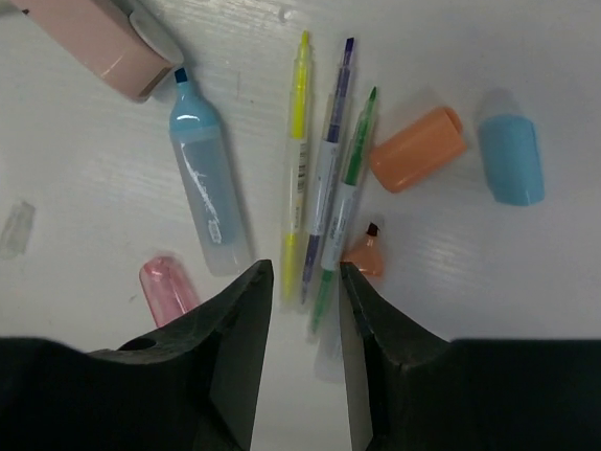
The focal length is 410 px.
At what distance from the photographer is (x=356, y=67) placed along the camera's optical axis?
0.593 feet

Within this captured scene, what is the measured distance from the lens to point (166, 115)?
197mm

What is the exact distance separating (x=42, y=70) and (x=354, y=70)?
0.14 meters

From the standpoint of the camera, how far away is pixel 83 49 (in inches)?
6.12

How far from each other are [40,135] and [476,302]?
24.4cm

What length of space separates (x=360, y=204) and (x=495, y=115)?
7.6 centimetres

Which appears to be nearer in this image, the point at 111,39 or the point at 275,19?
the point at 111,39

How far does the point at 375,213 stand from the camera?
0.684ft

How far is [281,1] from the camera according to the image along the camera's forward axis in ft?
0.57

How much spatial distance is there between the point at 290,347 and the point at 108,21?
0.19m

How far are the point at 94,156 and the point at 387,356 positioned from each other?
19.3 centimetres

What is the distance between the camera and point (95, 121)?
0.20m

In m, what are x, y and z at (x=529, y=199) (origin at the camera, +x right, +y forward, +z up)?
(0.102, 0.177, 0.012)

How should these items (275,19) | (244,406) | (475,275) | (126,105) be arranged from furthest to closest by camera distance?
1. (475,275)
2. (126,105)
3. (275,19)
4. (244,406)

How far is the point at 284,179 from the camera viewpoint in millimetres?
205

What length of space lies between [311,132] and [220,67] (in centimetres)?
5.1

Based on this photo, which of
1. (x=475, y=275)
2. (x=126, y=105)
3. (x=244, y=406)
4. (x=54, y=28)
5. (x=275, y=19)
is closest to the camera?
(x=244, y=406)

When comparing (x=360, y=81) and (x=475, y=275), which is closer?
(x=360, y=81)

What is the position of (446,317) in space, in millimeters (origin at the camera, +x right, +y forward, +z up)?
(84, 231, -53)

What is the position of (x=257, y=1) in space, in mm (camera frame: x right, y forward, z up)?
(-18, 173, 95)

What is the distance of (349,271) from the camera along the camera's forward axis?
0.13 meters

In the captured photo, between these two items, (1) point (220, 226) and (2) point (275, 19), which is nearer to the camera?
(2) point (275, 19)

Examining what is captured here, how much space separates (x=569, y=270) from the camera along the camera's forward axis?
213mm
